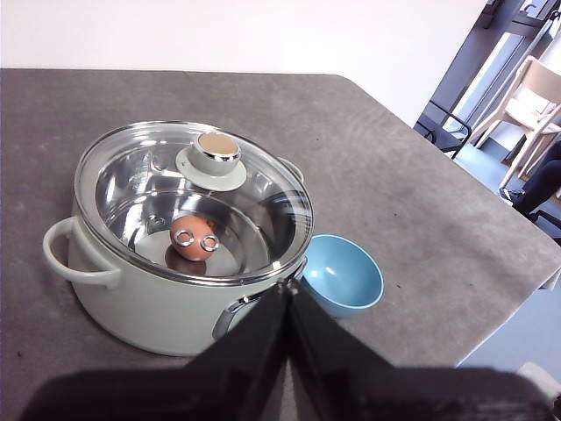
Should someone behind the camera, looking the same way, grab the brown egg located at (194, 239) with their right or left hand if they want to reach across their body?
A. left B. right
B
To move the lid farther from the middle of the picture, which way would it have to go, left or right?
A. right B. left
B
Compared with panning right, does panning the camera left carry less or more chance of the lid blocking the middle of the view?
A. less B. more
B
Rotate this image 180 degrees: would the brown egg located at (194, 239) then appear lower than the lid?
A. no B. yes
A
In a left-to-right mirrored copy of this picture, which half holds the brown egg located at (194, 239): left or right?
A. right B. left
A
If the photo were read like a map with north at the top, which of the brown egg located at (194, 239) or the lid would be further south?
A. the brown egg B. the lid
A
